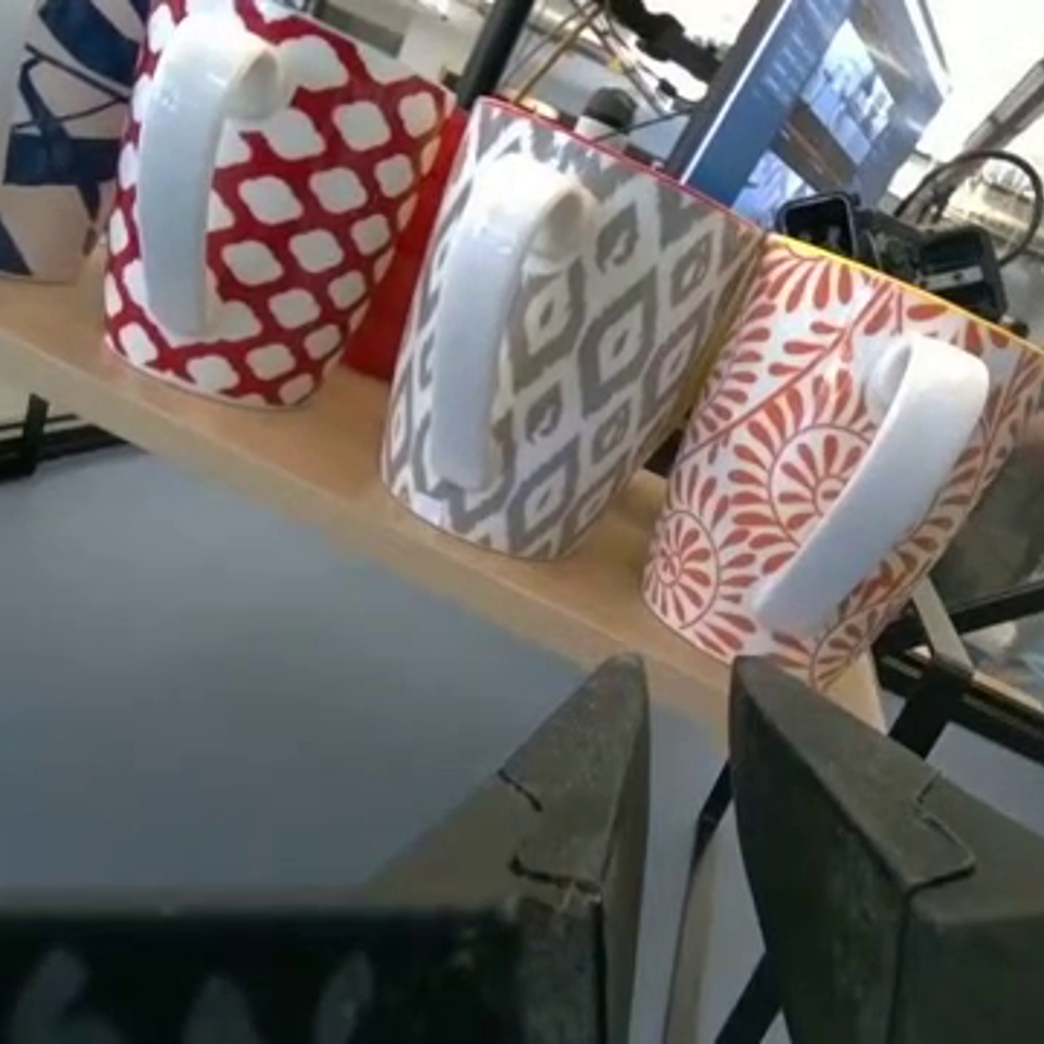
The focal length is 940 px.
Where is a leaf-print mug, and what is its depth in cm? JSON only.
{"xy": [871, 392], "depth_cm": 21.8}
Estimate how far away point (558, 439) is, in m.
0.25
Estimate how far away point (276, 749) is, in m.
0.37
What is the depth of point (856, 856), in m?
0.07
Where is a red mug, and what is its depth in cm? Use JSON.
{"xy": [291, 140], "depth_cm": 24.4}
